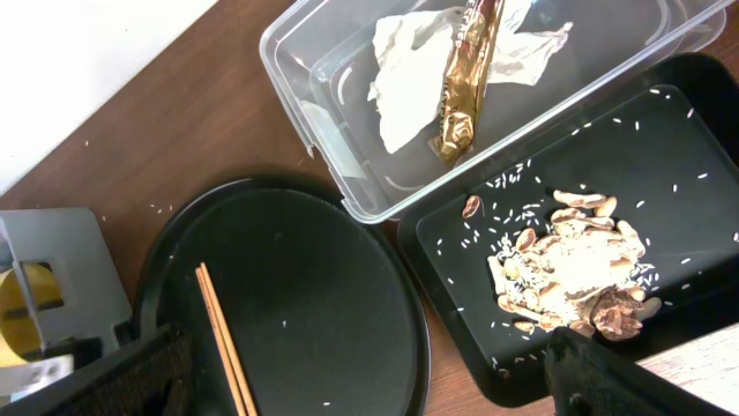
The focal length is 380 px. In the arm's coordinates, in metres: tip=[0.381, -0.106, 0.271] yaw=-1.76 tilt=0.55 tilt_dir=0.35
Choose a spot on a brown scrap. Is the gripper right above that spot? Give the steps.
Brown scrap: at (473, 201)
Going straight down, the gripper lands at: (454, 253)
Offset right in the picture: about 0.018 m
Offset up in the picture: about 0.049 m
Picture right, in the arm's axes = (cos(yaw), sin(yaw)) = (cos(-1.76), sin(-1.76)) = (-0.188, -0.982)
Picture up, in the arm's axes = (-sin(yaw), cos(yaw)) = (0.982, -0.188)
Move = offset right * picture right + offset up * picture up = 0.018 * (-0.188, -0.982) + 0.049 * (0.982, -0.188) = (0.045, -0.027) m
New position = tip + move = (0.381, -0.106) + (0.045, -0.027) = (0.426, -0.133) m
Distance to move = sqrt(0.045^2 + (-0.027)^2) = 0.052 m
Lined up (within 0.02 m)? 0.052 >= 0.02, so no
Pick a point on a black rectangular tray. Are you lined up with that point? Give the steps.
Black rectangular tray: at (606, 155)
Going straight down, the gripper lands at: (454, 253)
Offset right in the picture: about 0.129 m
Offset up in the picture: about 0.088 m
Picture right, in the arm's axes = (cos(yaw), sin(yaw)) = (cos(-1.76), sin(-1.76)) = (-0.188, -0.982)
Picture up, in the arm's axes = (-sin(yaw), cos(yaw)) = (0.982, -0.188)
Move = offset right * picture right + offset up * picture up = 0.129 * (-0.188, -0.982) + 0.088 * (0.982, -0.188) = (0.062, -0.143) m
New position = tip + move = (0.381, -0.106) + (0.062, -0.143) = (0.443, -0.249) m
Distance to move = sqrt(0.062^2 + (-0.143)^2) = 0.156 m
Lined up (within 0.02 m)? 0.156 >= 0.02, so no
